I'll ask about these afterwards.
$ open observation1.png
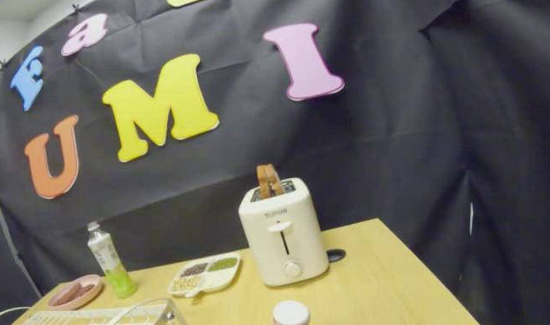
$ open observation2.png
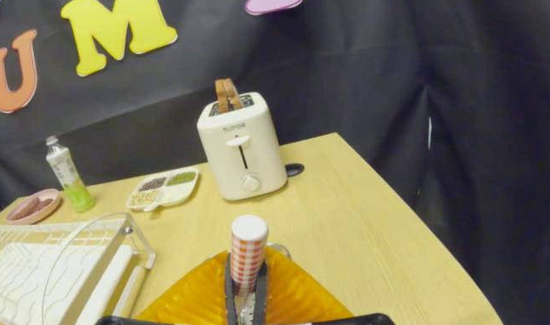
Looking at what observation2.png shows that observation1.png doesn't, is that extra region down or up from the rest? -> down
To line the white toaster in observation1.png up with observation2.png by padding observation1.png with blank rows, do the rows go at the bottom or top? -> bottom
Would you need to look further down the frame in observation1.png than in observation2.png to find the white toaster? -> yes
